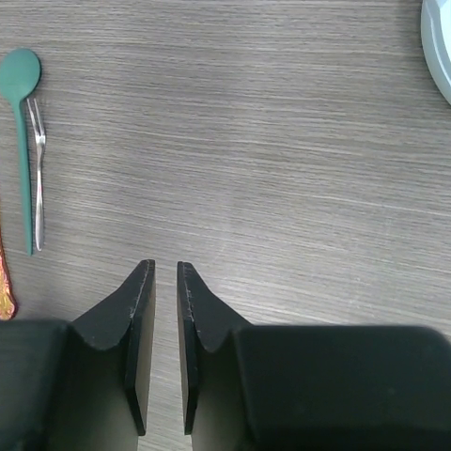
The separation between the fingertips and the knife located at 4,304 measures 258 millimeters.
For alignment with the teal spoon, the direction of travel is left.
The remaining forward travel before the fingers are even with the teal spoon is 210 millimeters.
